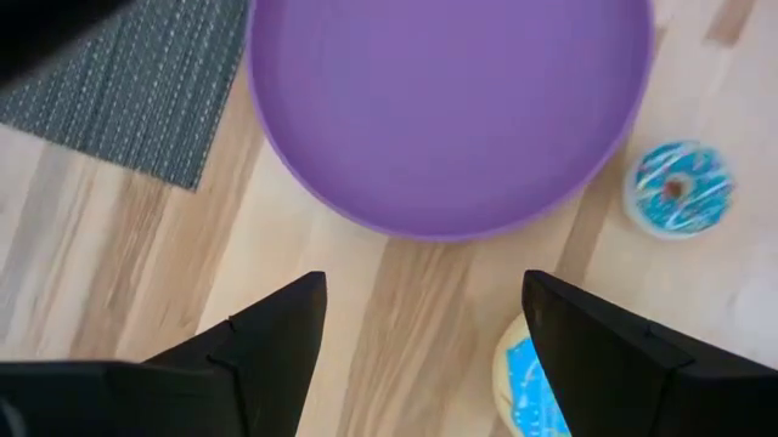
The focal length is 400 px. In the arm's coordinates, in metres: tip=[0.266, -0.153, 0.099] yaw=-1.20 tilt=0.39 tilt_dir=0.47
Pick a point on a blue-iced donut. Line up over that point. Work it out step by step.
Blue-iced donut: at (678, 186)
Going straight down, the gripper lands at: (419, 265)
Gap right in the image ≈ 0.127 m
Gap up in the image ≈ 0.040 m
Image right, in the arm's axes = (cos(yaw), sin(yaw)) = (cos(-1.20), sin(-1.20)) = (0.362, -0.932)
Image up, in the arm's axes = (-sin(yaw), cos(yaw)) = (0.932, 0.362)
Move = gap right × image right + gap up × image up = 0.127 × (0.362, -0.932) + 0.040 × (0.932, 0.362) = (0.083, -0.104) m
Goal = tip + move = (0.266, -0.153) + (0.083, -0.104) = (0.349, -0.257) m
Distance to move = √(0.083² + (-0.104)²) = 0.133 m
Lined up before the move (within 0.02 m)? 0.133 ≥ 0.02, so no
